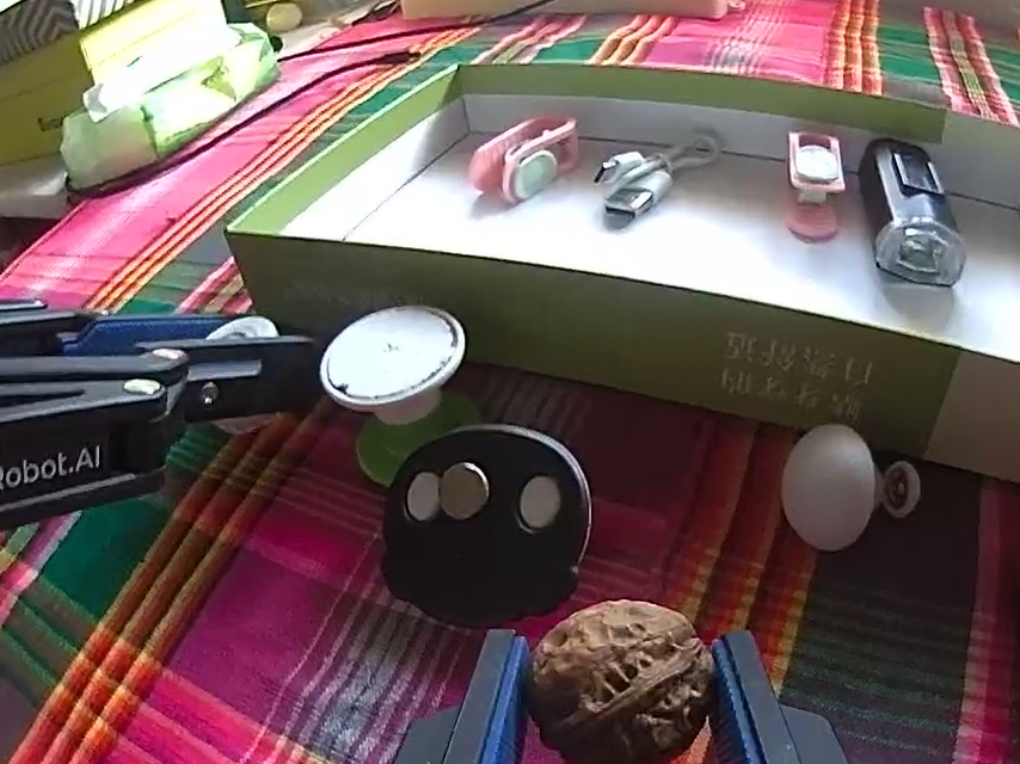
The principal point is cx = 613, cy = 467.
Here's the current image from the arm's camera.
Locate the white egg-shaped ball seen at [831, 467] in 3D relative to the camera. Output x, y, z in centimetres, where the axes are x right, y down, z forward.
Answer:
4.3, 0.0, 14.0
